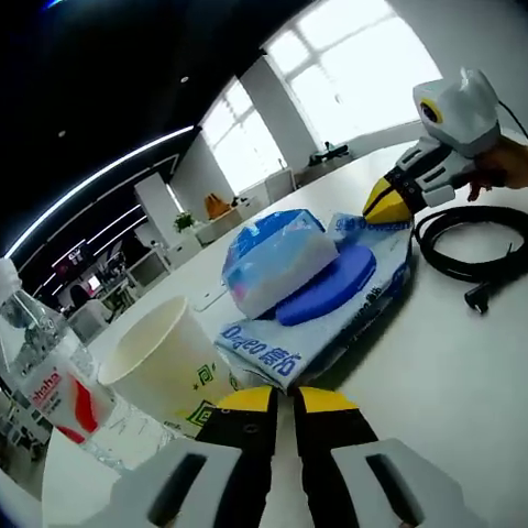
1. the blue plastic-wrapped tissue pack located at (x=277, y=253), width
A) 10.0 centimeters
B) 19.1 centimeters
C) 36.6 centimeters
A)
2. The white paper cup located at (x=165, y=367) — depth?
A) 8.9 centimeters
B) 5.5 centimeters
A)
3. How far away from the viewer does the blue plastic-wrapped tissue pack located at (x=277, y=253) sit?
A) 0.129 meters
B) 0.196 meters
B)
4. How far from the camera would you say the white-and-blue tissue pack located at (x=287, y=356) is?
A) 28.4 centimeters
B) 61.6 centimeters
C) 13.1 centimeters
C)
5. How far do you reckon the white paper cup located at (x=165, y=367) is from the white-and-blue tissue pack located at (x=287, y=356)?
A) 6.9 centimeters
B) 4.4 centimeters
A)
